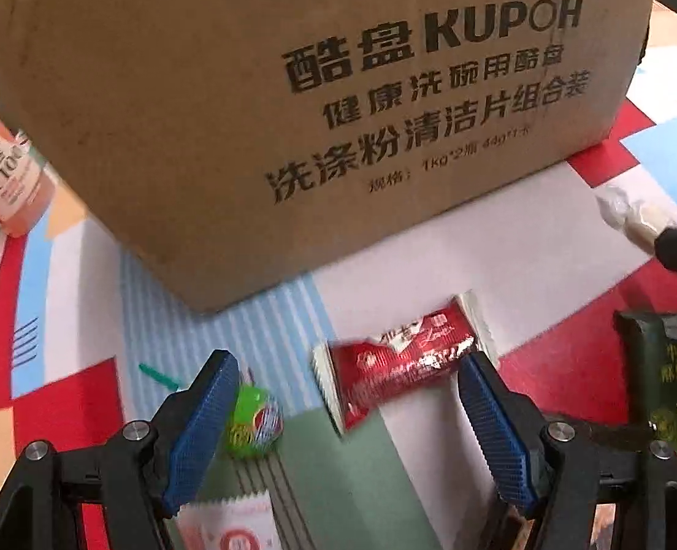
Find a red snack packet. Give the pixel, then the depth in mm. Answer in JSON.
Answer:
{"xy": [402, 364], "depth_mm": 120}

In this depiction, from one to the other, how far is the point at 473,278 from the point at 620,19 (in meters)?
0.127

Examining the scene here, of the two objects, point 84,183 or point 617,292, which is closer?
point 84,183

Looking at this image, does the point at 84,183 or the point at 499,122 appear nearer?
the point at 84,183

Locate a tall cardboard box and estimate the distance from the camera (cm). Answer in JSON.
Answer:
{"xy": [304, 57], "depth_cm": 7.8}

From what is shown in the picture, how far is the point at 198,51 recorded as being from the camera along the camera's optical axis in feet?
0.221

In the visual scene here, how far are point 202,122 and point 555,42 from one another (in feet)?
0.377

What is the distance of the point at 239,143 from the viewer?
92mm

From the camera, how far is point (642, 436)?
0.093 m

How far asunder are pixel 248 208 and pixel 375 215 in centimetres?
5.0

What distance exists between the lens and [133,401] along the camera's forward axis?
0.485 ft

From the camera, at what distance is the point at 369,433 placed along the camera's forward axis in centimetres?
12.7

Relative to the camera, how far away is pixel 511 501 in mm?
67

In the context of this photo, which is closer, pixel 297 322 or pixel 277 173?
pixel 277 173

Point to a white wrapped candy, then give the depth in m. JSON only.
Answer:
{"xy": [629, 217], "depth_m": 0.142}

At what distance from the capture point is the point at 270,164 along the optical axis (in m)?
0.102

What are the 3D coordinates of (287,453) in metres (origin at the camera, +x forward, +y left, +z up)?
(0.129, 0.019, -0.066)

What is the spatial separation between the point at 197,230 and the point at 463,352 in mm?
95

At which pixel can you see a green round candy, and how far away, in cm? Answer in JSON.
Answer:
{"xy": [255, 422], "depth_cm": 11.6}

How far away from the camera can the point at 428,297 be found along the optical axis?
0.482 ft

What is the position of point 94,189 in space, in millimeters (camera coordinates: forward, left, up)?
(84, 65, 22)
